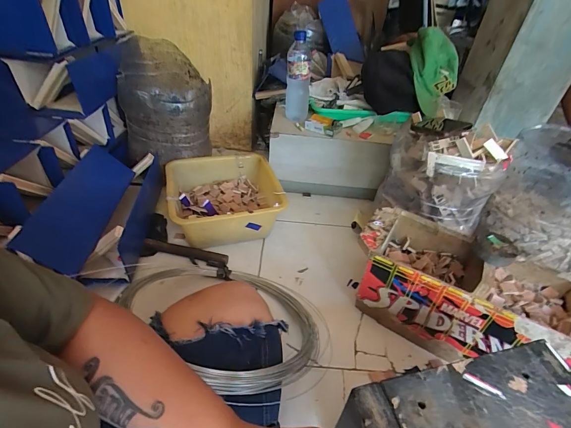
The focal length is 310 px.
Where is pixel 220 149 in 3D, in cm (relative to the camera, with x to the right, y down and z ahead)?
(-24.0, -23.7, 114.9)

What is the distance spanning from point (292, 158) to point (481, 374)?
2.223 feet

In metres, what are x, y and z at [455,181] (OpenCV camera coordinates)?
(0.340, -0.066, 0.621)

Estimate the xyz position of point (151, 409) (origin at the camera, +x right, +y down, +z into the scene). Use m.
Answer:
(-0.106, 0.155, 0.247)

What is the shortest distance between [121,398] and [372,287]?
0.454 metres

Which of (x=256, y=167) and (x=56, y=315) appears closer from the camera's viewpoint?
(x=56, y=315)

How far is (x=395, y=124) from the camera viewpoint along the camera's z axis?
35.43 inches

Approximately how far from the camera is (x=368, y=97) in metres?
0.946

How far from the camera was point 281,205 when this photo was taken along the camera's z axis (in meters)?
0.720

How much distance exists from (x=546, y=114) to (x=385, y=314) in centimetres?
90.8

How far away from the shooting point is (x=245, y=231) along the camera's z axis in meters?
0.752

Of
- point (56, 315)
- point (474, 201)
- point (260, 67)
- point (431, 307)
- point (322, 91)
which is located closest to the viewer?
point (56, 315)

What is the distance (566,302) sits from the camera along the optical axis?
1.782ft

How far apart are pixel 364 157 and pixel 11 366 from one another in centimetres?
83.9

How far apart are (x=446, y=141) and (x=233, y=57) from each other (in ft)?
2.111

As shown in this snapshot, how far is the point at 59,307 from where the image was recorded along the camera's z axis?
250mm

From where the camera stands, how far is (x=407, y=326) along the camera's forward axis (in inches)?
23.43

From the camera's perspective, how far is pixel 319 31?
1.253 meters

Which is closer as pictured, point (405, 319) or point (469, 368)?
point (469, 368)

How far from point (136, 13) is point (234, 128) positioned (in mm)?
416

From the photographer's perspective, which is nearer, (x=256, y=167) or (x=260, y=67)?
(x=256, y=167)

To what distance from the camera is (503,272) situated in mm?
596

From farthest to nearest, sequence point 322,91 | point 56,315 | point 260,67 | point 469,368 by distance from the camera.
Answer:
point 260,67 > point 322,91 > point 469,368 > point 56,315
